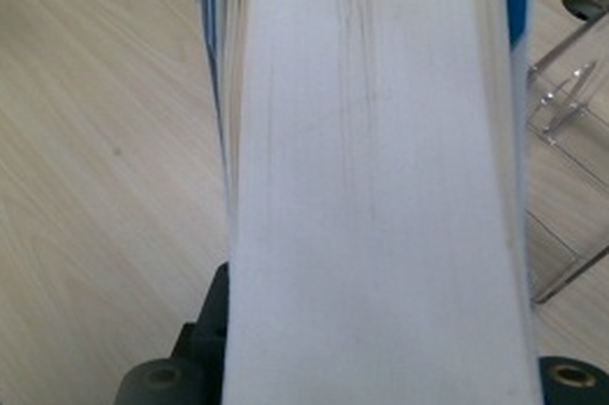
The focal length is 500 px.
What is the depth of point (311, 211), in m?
0.078
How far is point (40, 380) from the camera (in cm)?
29.6
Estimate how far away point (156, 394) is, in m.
0.072
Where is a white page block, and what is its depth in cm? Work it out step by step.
Pixel: (380, 255)
Endpoints: (230, 267), (524, 264)
Apparent size = sqrt((524 - 230)^2 + (267 - 264)^2) = 294 px
True size: about 4.4 cm
Distance from the camera = focal length * true size / apparent size = 500 * 4.4 / 294 = 7.5 cm
